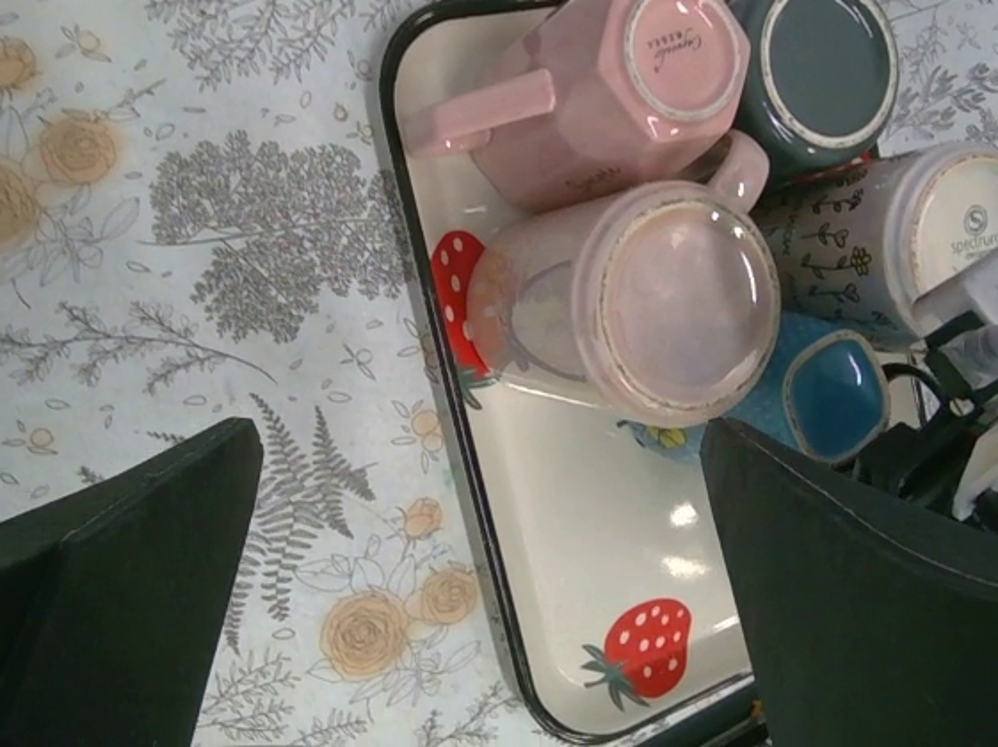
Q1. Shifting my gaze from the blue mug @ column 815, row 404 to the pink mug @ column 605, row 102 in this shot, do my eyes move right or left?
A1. Left.

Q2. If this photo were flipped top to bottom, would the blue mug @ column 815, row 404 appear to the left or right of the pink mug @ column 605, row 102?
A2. Right.

